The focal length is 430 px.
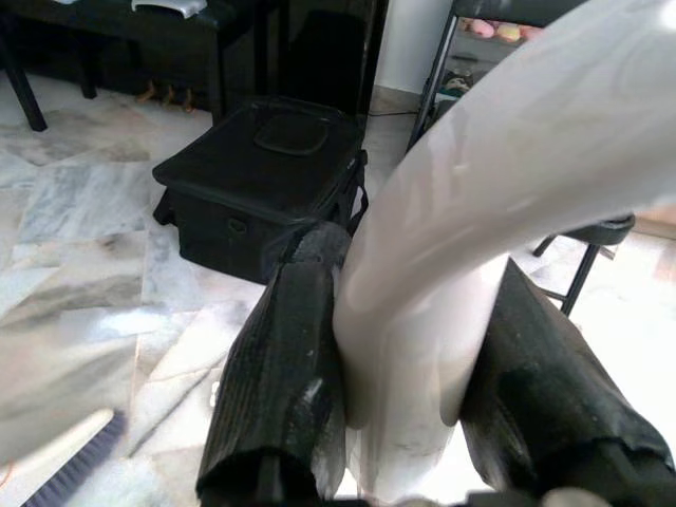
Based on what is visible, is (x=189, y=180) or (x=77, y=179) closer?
(x=189, y=180)

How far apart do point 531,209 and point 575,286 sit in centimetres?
89.3

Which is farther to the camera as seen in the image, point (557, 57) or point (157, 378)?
point (157, 378)

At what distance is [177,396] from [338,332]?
2.711 feet

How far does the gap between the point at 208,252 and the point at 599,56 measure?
955 mm

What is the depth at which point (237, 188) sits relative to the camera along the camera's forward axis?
84.9 centimetres

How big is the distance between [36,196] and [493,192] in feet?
4.32

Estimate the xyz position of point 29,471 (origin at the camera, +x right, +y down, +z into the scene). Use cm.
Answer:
(-47.4, 34.5, 63.5)

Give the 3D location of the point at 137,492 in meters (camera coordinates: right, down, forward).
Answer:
(-0.325, 0.397, 0.667)

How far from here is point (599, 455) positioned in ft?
0.21

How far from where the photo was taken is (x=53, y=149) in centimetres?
123.8

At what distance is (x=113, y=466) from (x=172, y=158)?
1.923 feet

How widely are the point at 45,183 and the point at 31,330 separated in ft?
1.57

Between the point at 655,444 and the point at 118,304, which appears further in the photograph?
the point at 118,304

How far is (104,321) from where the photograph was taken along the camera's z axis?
864 mm

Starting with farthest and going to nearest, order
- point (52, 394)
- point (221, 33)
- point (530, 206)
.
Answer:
point (221, 33)
point (52, 394)
point (530, 206)

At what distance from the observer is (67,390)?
0.77 metres

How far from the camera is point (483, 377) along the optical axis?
0.205 ft

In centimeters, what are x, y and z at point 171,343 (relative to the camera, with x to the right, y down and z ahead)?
(-34.4, 20.2, 85.0)

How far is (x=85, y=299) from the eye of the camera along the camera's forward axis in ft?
2.93

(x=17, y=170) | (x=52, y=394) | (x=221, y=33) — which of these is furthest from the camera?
(x=17, y=170)

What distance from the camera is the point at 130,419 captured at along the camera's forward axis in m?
0.74

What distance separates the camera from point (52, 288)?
0.90m
